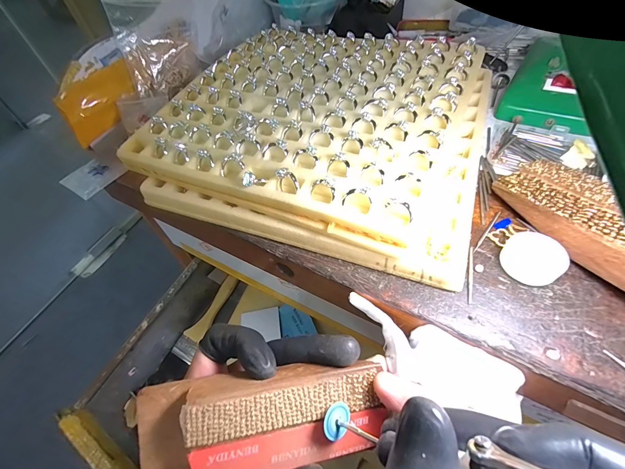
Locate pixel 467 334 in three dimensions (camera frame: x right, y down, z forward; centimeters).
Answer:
(8.8, 5.7, 17.1)

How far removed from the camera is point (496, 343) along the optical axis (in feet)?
0.55

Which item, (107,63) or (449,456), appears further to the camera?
(107,63)

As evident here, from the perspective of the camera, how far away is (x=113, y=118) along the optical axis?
12.38 inches

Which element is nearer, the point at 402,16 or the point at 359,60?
the point at 359,60

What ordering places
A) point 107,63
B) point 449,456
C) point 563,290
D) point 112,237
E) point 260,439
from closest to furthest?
point 449,456 < point 260,439 < point 563,290 < point 107,63 < point 112,237

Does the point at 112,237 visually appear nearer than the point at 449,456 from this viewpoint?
No

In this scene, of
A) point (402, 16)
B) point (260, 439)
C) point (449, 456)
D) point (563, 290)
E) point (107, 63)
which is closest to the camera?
point (449, 456)

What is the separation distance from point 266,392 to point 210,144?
0.19m

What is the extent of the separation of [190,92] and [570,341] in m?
0.36

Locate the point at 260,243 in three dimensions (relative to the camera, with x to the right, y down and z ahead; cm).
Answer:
(-3.9, 0.7, 22.7)

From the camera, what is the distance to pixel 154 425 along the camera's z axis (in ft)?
0.50

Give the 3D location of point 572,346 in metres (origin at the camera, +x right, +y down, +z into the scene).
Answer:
(0.139, 0.060, 0.160)

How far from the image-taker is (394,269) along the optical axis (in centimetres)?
19.3

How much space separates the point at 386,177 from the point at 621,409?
0.17 meters

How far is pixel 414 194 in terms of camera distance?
19.5 centimetres

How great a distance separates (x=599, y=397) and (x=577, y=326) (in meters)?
0.04

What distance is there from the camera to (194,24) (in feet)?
1.14

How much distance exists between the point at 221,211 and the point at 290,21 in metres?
0.32

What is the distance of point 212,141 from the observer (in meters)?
0.25

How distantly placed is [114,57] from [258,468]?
36.5 centimetres

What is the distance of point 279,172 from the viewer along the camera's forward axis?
20.7 centimetres

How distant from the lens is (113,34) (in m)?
0.28
